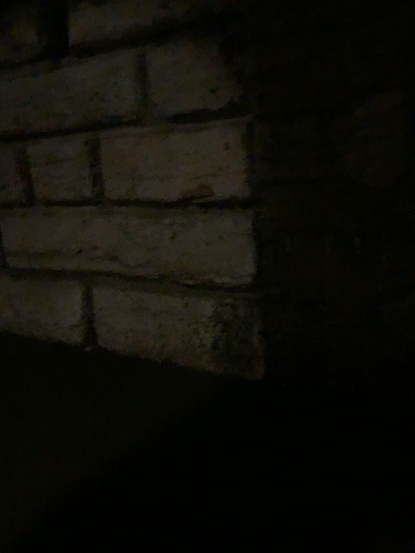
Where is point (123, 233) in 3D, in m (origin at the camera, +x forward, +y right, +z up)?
(2.82, -0.51, 0.23)

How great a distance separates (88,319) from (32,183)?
3.26 ft

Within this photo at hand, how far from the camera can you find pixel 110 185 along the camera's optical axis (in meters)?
2.77

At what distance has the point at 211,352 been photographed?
268 centimetres

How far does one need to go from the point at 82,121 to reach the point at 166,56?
27.6 inches

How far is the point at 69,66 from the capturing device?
275cm

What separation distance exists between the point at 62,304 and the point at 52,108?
1301 mm

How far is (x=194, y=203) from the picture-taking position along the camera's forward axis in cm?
252

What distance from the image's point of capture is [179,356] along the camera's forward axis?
9.15ft

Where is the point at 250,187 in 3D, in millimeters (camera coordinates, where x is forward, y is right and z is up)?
(2318, 223, 416)

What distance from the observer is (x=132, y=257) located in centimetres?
284

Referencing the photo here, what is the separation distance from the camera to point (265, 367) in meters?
2.59

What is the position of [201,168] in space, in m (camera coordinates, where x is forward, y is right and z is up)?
(2.44, -0.03, 0.54)

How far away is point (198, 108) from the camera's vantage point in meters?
2.38

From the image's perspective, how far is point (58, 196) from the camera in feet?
9.84
